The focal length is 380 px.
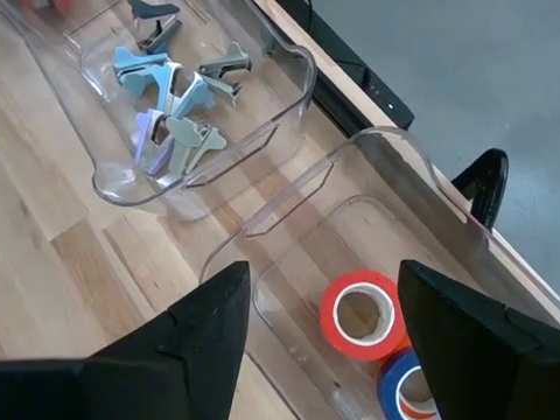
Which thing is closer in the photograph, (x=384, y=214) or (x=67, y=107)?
(x=384, y=214)

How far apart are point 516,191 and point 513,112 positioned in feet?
0.917

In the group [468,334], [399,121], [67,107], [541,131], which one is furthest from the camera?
[541,131]

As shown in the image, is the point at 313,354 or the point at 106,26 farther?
the point at 106,26

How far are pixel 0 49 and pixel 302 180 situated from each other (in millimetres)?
368

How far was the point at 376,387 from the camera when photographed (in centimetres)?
26.5

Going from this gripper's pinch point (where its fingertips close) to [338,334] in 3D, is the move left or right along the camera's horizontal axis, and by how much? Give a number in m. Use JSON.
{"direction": "right", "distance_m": 0.026}

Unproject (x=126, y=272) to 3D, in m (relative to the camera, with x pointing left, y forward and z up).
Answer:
(0.135, 0.337, -0.055)

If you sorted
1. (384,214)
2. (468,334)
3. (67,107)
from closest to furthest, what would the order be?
(468,334)
(384,214)
(67,107)

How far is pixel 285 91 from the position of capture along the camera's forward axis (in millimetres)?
368

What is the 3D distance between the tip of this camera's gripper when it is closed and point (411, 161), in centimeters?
22.2

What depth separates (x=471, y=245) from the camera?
0.289m

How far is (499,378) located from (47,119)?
0.438 metres

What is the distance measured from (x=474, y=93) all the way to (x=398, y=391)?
4.190 ft

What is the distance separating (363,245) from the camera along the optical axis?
323 millimetres

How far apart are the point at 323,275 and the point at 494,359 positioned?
259 millimetres

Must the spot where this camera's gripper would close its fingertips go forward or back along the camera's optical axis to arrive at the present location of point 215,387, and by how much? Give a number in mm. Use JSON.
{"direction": "back", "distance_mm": 35}

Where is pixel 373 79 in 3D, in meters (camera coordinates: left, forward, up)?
(-0.193, 0.767, 0.267)

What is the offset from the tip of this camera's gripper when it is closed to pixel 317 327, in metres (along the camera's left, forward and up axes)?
(-0.017, 0.201, -0.078)

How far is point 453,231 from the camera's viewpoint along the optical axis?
0.983 ft

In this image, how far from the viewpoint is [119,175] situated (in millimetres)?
362

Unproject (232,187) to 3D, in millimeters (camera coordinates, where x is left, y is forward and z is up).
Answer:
(43, 349, 21)

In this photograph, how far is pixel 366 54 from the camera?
1.328m

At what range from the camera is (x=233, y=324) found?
0.086 metres

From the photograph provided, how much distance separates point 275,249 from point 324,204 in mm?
59

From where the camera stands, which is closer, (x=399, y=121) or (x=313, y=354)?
(x=313, y=354)

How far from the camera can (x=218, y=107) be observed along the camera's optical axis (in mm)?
370
